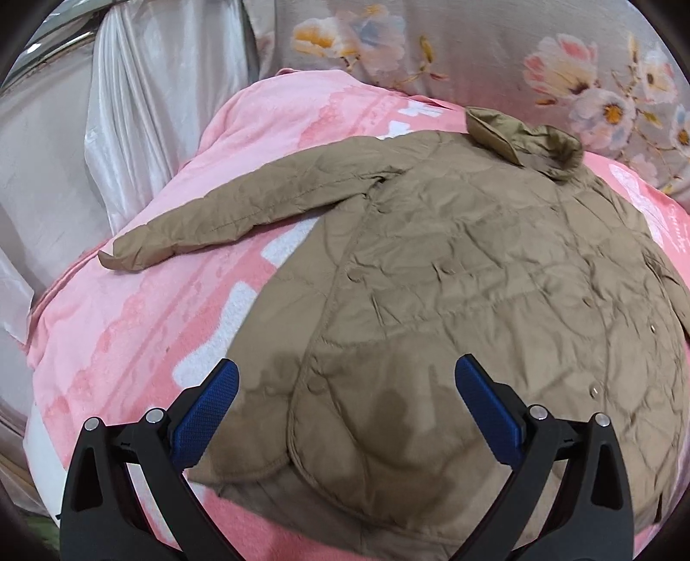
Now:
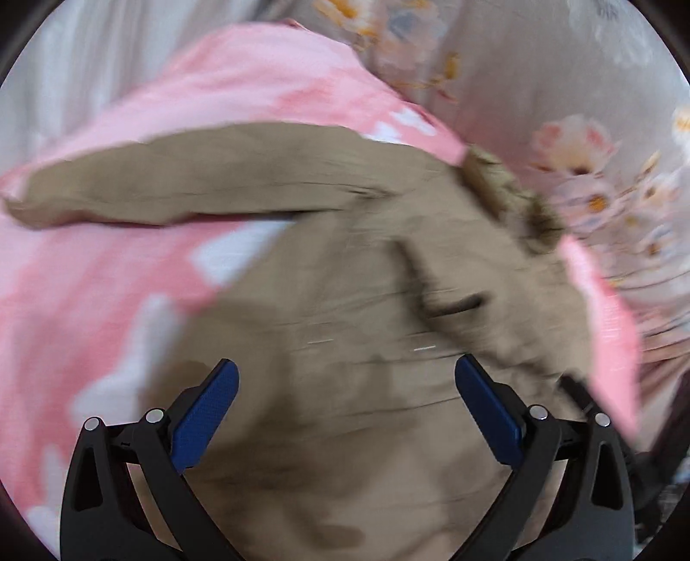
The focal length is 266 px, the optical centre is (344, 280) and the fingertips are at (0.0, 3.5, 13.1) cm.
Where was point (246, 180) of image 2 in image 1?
[288, 195]
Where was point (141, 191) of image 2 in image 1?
[213, 225]
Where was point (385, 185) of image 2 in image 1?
[398, 165]
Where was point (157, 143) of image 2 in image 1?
[212, 193]
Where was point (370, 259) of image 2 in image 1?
[391, 220]
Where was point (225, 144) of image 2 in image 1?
[265, 178]
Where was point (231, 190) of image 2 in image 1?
[279, 204]
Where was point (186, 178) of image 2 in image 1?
[242, 206]
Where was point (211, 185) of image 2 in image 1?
[264, 206]
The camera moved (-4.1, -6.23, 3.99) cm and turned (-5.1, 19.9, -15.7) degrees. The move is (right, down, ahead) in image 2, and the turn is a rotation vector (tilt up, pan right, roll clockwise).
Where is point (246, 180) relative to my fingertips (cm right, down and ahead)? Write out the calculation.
In image 1: (288, 195)
Lens distortion: large, but it has little effect on this depth
Without the rotation = (288, 195) rotated by (5.1, -19.9, 15.7) degrees = (211, 126)
Parallax in y = 126 - 180 = -54 px
Pixels from centre = 126 - 280 = -154 px
Depth = (focal length · move down - pixels from centre · move ahead) / parallax = (266 · (-6.23) - (-154) · 3.99) / (-54) = (-1657.18 - (-614.46)) / (-54) = -1042.72 / (-54) = 19.3 cm
Right of the camera ≈ -8.0 cm
Down from the camera ≈ -8.1 cm
Offset = (right, down, depth) - fingertips = (-8.0, -8.1, 19.3) - (0.0, 3.5, 13.1) = (-8.0, -11.6, 6.2) cm
Is that point where the fingertips would close? no
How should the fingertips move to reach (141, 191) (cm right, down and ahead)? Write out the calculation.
In image 1: (213, 225)
Lens distortion: too large to triangulate
Depth ≈ 16.1 cm
Right of the camera ≈ -16.6 cm
Down from the camera ≈ -7.2 cm
Offset = (right, down, depth) - fingertips = (-16.6, -7.2, 16.1) - (0.0, 3.5, 13.1) = (-16.6, -10.7, 3.0) cm
Is that point where the fingertips would close? no
